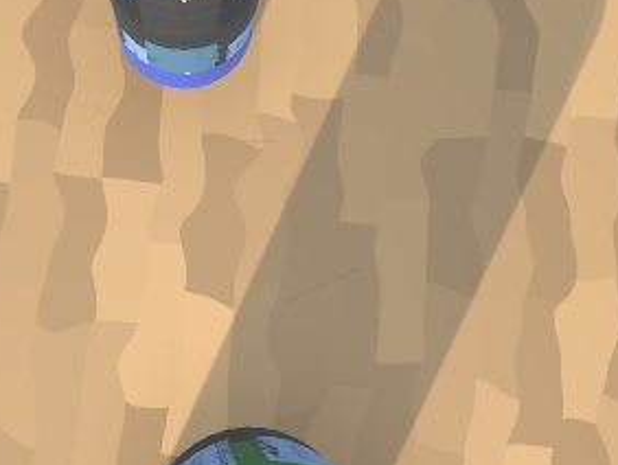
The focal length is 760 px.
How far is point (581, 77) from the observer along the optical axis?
0.283 m

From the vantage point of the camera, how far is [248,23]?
23.7 centimetres

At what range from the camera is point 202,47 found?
227 millimetres

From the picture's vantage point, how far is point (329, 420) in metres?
0.253

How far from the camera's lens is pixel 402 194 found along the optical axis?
0.878 feet
